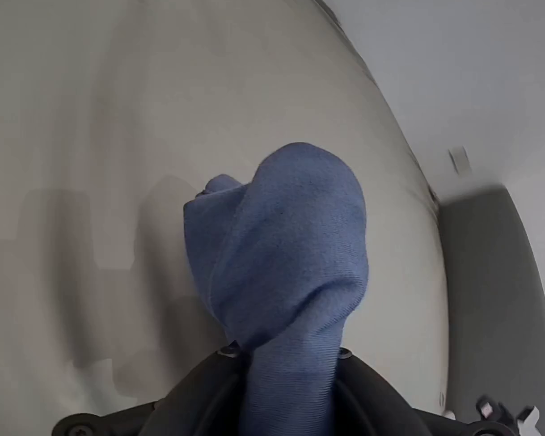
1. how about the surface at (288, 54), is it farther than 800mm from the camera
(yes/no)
No
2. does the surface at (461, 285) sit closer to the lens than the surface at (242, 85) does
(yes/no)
No
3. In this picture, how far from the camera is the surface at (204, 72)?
It's 253mm away.
